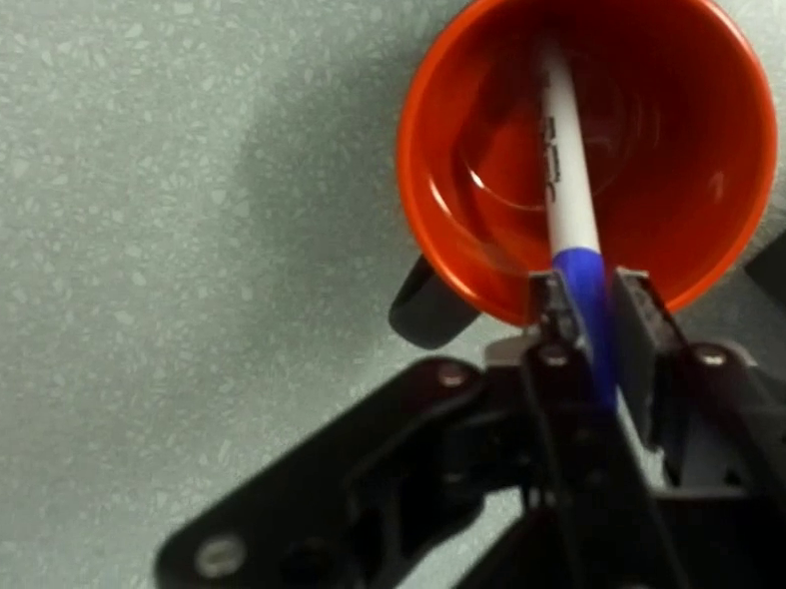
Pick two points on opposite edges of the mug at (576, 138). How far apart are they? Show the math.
Actual size ≈ 8.4 cm
Edges: (397, 156), (775, 120)
Size in the image = √((775 - 397)² + (156 - 120)²) = 380 px
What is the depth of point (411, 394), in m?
0.115
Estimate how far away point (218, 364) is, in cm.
28.3
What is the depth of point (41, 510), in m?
0.302
